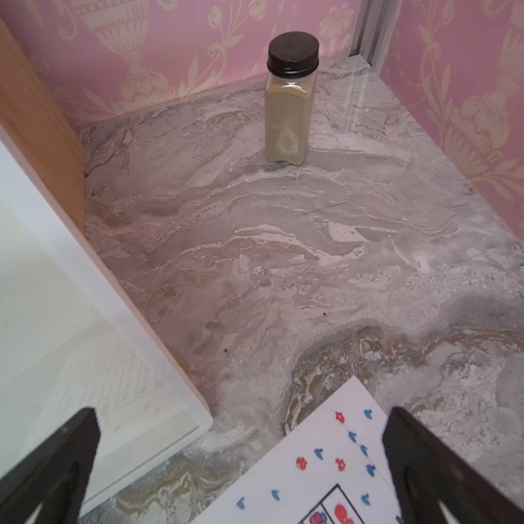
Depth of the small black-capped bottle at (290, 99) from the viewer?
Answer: about 26.4cm
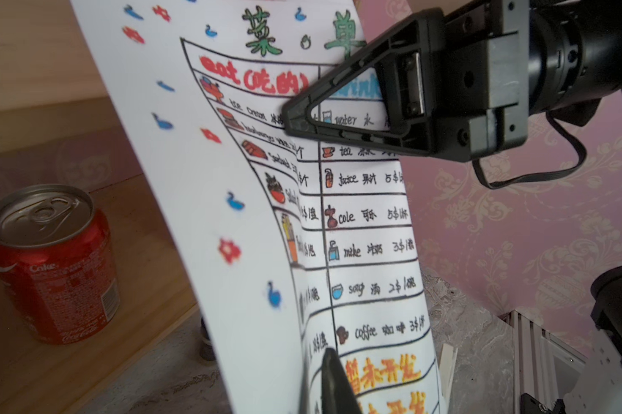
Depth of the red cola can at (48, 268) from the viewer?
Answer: about 17.6cm
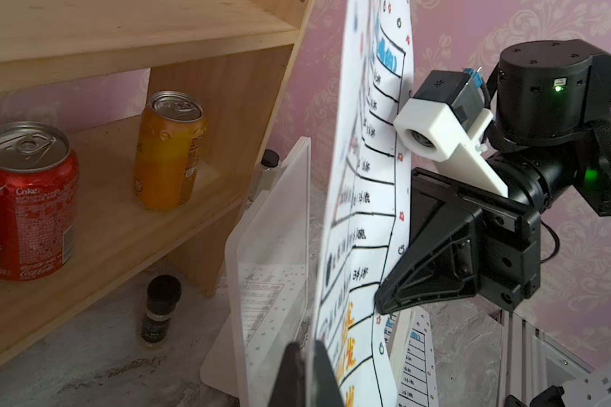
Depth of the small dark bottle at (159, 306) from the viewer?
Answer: about 46.2cm
